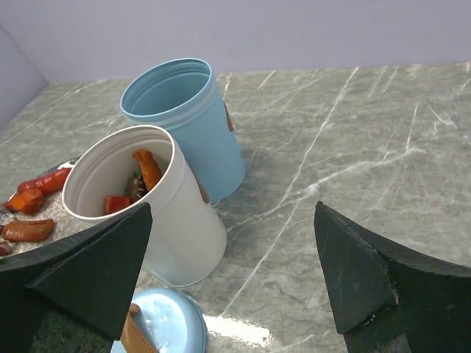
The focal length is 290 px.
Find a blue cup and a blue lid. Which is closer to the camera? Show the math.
Blue cup: at (175, 97), depth ~ 37.4 cm
Blue lid: at (171, 320), depth ~ 28.2 cm
Comparison: 28.2 < 37.4
Answer: blue lid
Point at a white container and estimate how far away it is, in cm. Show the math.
Location: (185, 250)
Edges: (86, 151), (224, 248)
Apparent size = sqrt((224 - 86)**2 + (248 - 151)**2) = 169 px
Actual size ~ 17.9 cm
Depth = focal length * actual size / apparent size = 290 * 17.9 / 169 = 30.7 cm
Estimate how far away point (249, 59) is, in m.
0.563
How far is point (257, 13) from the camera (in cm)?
49.2
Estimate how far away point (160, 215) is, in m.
0.239
